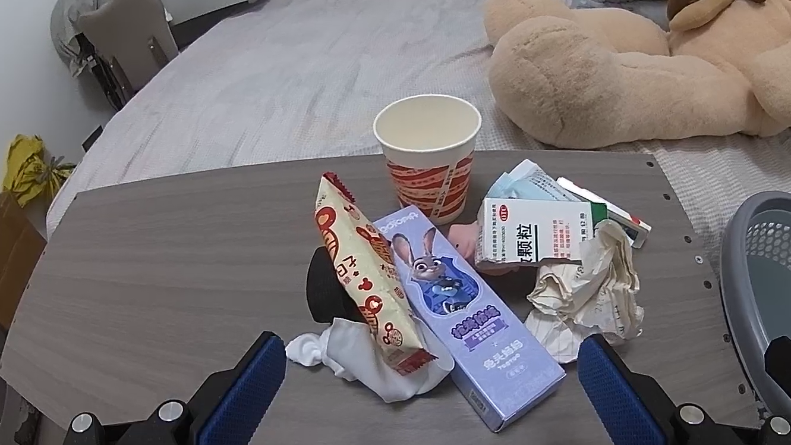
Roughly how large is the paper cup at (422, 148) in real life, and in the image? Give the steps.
Physical size ~ 8.4 cm
Edges: (411, 205), (433, 94)
Size in pixels = sqrt((433 - 411)**2 + (205 - 94)**2) = 113 px
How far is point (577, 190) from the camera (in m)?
0.272
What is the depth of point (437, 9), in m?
0.947
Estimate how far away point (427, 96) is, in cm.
25.7
